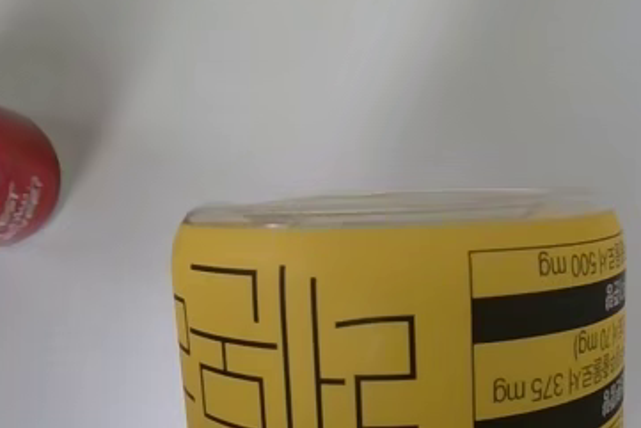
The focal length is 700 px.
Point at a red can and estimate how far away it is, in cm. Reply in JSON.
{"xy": [15, 173], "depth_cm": 22.5}
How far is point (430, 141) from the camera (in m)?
0.280
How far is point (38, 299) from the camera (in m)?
0.265
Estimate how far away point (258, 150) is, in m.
0.272
